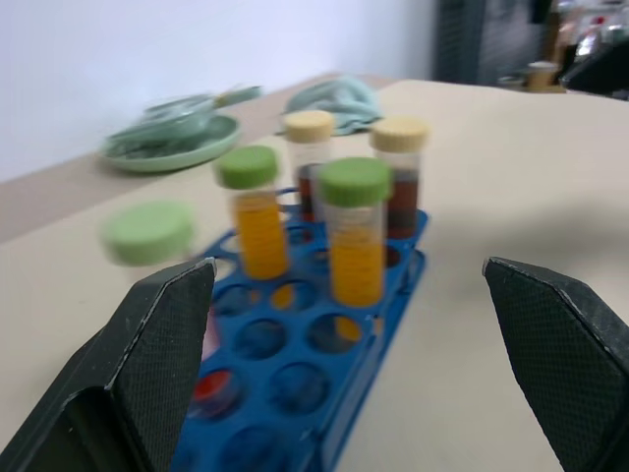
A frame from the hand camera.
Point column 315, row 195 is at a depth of 10.7 in.
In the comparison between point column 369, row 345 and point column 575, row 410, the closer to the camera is point column 575, row 410.
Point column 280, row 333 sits 8.0 in from the camera.
